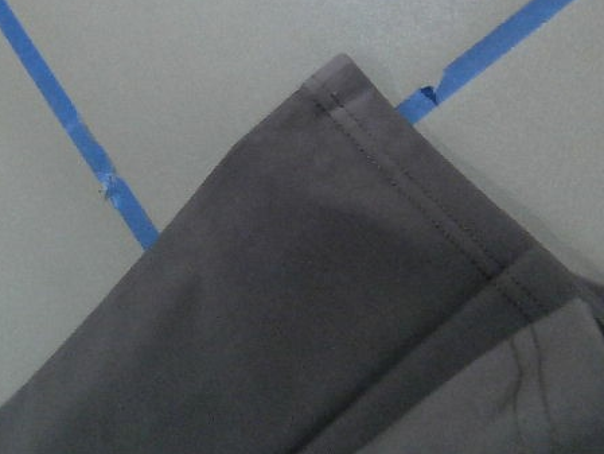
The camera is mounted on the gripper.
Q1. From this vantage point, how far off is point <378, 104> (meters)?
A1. Roughly 0.243m.

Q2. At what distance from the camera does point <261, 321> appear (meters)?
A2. Looks like 0.249m.

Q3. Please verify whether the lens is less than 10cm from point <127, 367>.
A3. no

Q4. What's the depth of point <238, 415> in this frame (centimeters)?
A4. The depth is 25.0cm.

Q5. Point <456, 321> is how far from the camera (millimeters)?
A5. 231mm.

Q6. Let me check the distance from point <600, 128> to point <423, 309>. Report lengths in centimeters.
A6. Straight line: 9.1cm.

